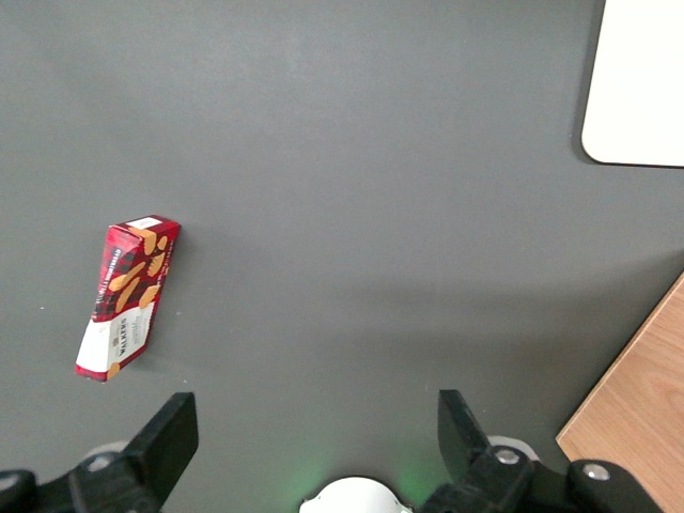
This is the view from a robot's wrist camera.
What's the camera's distance to the tray near (641, 86)?
Options: 51.6 cm | 100.5 cm
=> 51.6 cm
What's the camera's distance to the box near (128, 297)?
Options: 53.8 cm | 92.5 cm | 31.3 cm
=> 53.8 cm
What's the camera's distance to the spot at pixel (473, 250)?
Options: 27.1 cm | 57.6 cm
=> 57.6 cm
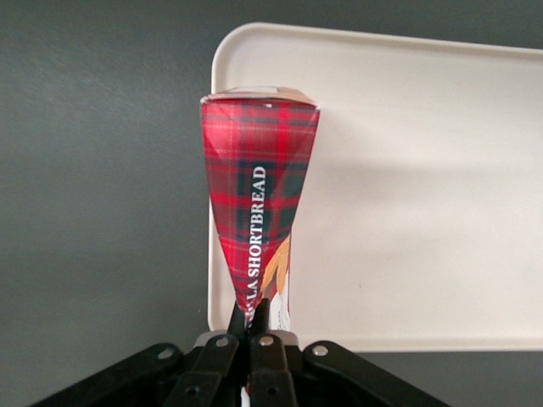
What's the camera's distance to the tray floor near (407, 170)?
Options: 41.8 cm | 27.8 cm
=> 27.8 cm
What's the camera's distance to the spot at pixel (221, 221)?
Options: 7.4 cm | 20.4 cm | 12.3 cm
=> 12.3 cm
What's the camera's distance to the spot at pixel (314, 170)?
Options: 74.6 cm | 27.1 cm | 45.0 cm | 123.7 cm
=> 27.1 cm
